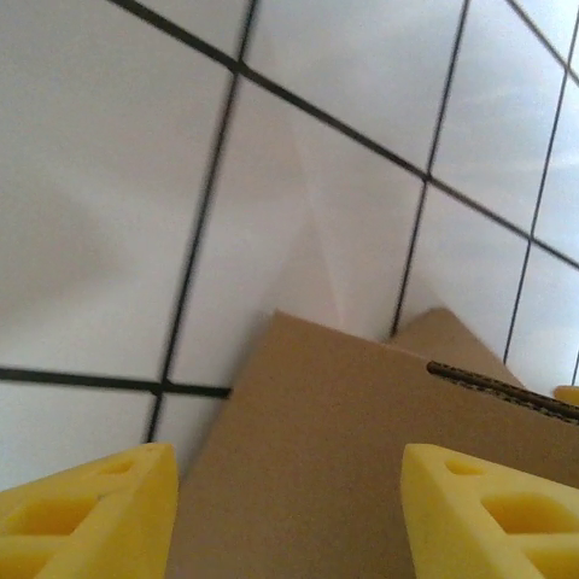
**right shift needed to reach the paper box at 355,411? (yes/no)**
yes

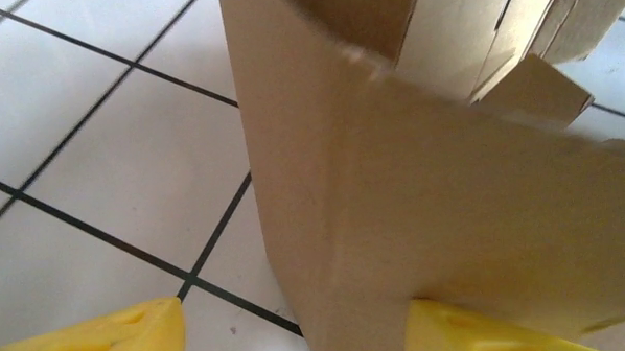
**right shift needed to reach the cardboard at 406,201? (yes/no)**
yes

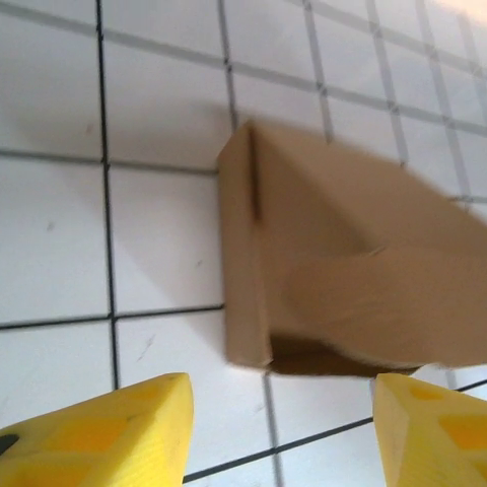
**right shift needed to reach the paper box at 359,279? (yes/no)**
yes

